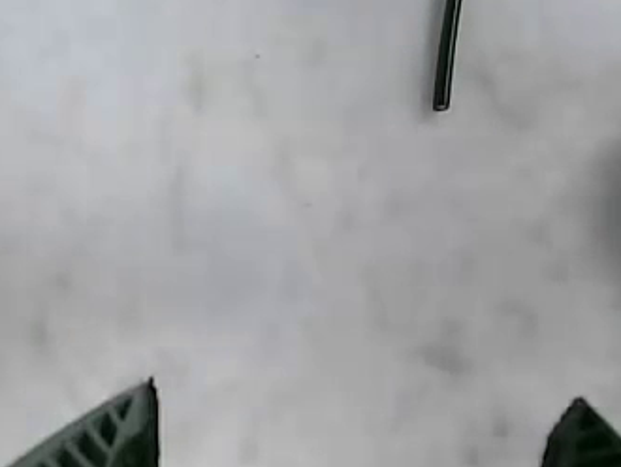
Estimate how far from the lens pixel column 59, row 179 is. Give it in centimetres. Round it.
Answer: 19 cm
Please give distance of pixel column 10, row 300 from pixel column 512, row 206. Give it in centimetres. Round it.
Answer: 12 cm
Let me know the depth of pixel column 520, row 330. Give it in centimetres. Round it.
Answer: 20 cm
